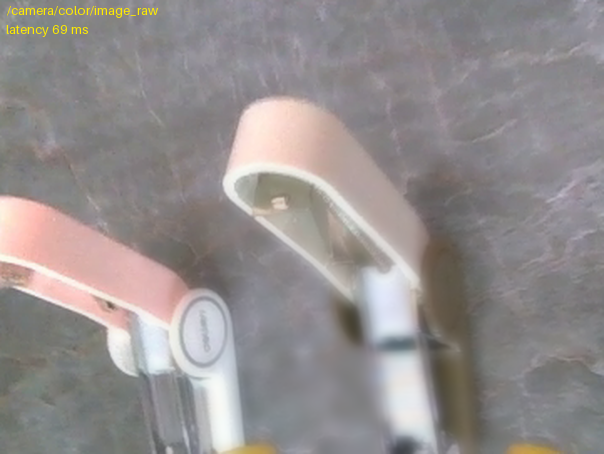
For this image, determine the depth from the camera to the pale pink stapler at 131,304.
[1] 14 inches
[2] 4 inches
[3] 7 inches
3
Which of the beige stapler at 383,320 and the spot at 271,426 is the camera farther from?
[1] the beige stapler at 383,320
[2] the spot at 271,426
2
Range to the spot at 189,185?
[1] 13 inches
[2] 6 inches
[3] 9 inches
3
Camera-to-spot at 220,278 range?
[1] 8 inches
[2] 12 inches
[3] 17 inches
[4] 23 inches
1
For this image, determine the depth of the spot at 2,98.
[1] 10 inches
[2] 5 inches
1
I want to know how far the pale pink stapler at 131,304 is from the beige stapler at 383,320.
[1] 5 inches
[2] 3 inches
2
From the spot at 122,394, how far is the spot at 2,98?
5 inches
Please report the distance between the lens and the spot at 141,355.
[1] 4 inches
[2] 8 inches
2
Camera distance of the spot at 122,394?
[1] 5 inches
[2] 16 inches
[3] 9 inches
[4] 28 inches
3
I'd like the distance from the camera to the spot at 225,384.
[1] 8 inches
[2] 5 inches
1
